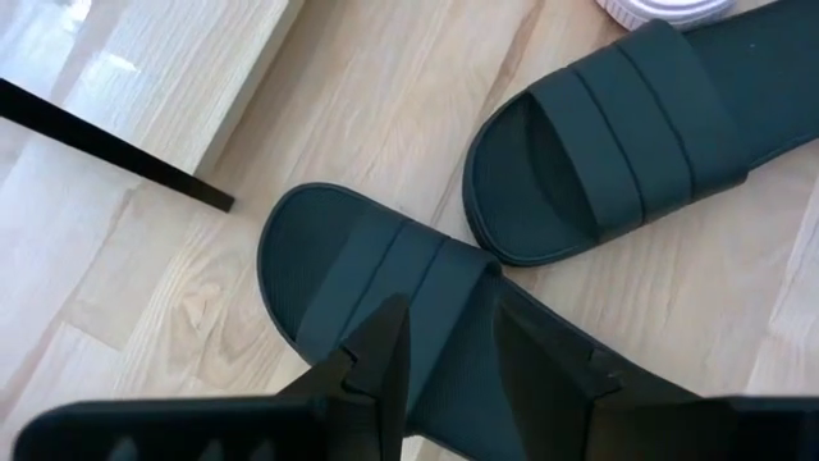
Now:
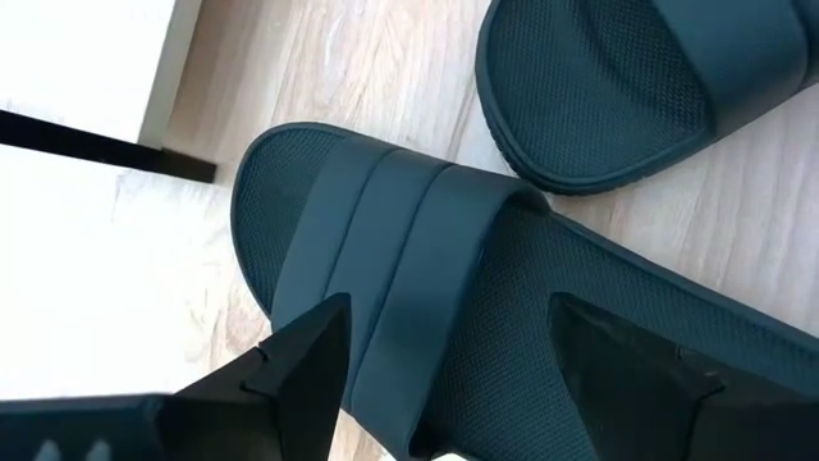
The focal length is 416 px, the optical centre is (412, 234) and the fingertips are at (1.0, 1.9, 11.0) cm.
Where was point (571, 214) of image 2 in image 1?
[514, 279]
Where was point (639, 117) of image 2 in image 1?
[557, 225]
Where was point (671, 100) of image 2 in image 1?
[576, 218]
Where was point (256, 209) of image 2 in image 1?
[283, 247]
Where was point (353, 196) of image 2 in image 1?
[380, 253]
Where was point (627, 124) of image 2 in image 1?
[550, 228]
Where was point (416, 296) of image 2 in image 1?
[421, 329]
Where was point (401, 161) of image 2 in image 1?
[415, 232]
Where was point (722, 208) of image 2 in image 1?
[597, 287]
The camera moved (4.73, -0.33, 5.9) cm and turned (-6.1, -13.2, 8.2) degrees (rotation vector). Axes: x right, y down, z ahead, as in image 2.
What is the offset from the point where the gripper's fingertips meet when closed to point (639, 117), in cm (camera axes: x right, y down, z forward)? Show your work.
Match in image 1: (557, 225)
Lens distortion: small
Corrected for the turn = (557, 225) rotated by (6.1, 13.2, -8.2) degrees = (672, 146)
Shift in x = 672 - 639 = 33 px
Pixels from centre = 672 - 412 = 260 px
Depth = (focal length * move right - pixels from centre * move ahead) / shift = (416 * 4.73 - 260 * 5.9) / 33 = (1967.68 - 1534) / 33 = 433.68 / 33 = 13.1 cm
Right of the camera = (x - centre x) * depth / focal length = (639 - 412) * 13.1 / 416 = 7.1 cm
Down from the camera = (y - centre y) * depth / focal length = (117 - 234) * 13.1 / 416 = -3.7 cm
Offset = (right, down, depth) - fingertips = (7.1, -3.7, 13.1) - (1.0, 1.9, 11.0) = (6.1, -5.6, 2.1) cm
Between the fingers? no
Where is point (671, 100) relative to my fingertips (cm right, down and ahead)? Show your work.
Match in image 1: (576, 218)
Lens distortion: small
Corrected for the turn = (576, 218) rotated by (6.1, 13.2, -8.2) degrees = (695, 134)
Shift in y = 134 - 100 = 34 px
Pixels from centre = 134 - 234 = -100 px
Depth = (focal length * move down - pixels from centre * move ahead) / shift = (416 * (-0.33) - (-100) * 5.9) / 34 = (-137.28 - (-590)) / 34 = 452.72 / 34 = 13.3 cm
Right of the camera ≈ 8.4 cm
Down from the camera ≈ -4.4 cm
Offset = (right, down, depth) - fingertips = (8.4, -4.4, 13.3) - (1.0, 1.9, 11.0) = (7.4, -6.3, 2.3) cm
Between the fingers? no
